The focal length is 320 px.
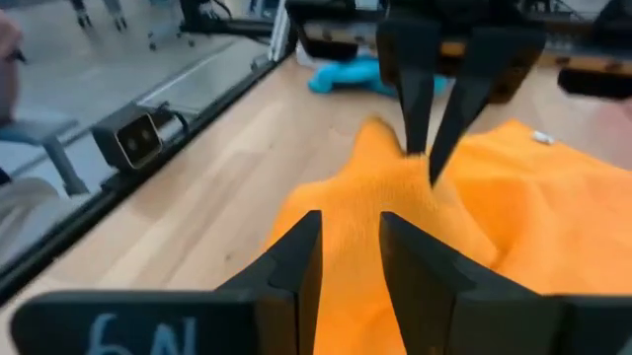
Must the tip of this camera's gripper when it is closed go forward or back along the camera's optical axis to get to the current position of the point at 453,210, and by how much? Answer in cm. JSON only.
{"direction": "forward", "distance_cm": 4.0}

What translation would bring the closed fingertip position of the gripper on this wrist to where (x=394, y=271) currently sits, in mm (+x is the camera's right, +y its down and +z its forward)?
(11, 8, -18)

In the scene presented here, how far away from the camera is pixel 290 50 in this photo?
0.56 meters

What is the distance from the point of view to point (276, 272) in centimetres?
6.8

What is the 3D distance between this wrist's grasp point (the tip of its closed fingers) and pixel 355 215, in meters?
0.03

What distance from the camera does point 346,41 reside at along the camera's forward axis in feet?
0.61

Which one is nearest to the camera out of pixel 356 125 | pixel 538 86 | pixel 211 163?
pixel 211 163

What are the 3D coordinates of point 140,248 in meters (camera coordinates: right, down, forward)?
(-0.132, 0.052, 0.241)

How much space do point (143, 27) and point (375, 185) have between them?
13.120 feet

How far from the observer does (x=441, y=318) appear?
6.5cm

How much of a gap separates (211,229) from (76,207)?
123 mm

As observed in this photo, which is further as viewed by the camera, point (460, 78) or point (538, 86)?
point (538, 86)

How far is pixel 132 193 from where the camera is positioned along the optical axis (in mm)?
297

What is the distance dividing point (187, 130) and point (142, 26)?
371.1 centimetres

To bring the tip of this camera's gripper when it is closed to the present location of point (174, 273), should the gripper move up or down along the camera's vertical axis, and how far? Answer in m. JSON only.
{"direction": "down", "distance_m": 0.047}

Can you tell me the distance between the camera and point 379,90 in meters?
0.44

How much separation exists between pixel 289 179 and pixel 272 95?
191 millimetres

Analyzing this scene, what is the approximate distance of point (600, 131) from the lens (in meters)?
0.37

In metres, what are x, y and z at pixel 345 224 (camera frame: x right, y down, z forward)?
(0.013, 0.020, 0.142)

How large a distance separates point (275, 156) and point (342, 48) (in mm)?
158

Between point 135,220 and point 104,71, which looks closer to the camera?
point 135,220

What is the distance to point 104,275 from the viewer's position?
0.734 feet

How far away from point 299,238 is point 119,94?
2.51 meters

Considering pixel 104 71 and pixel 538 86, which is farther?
pixel 104 71

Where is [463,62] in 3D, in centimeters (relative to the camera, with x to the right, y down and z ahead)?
(6.7, -5.3, 14.6)

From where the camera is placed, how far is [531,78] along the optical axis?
1.600 feet

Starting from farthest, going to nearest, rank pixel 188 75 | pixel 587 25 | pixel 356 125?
pixel 188 75 > pixel 356 125 > pixel 587 25
